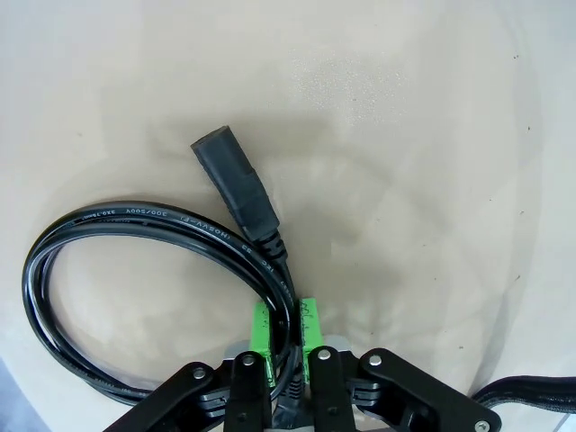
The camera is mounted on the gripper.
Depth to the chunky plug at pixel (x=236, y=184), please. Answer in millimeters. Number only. 121
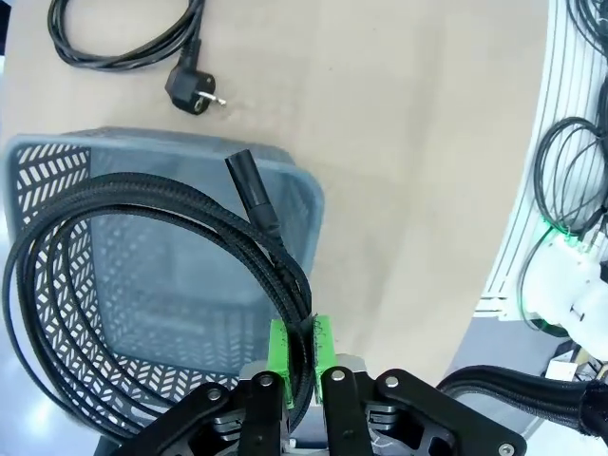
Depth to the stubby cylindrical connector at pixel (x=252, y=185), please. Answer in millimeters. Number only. 129
